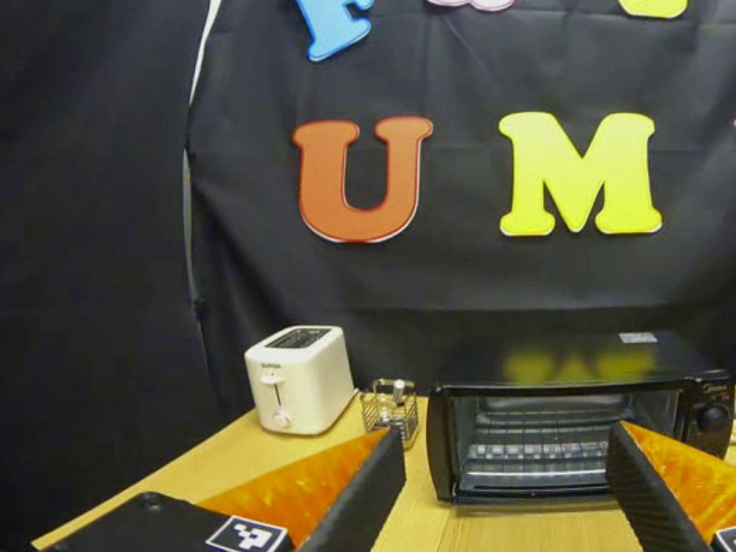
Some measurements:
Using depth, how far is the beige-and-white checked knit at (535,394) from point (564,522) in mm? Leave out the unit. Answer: not in this picture
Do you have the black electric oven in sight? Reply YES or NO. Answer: YES
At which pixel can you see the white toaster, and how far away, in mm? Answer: (299,375), 652 mm
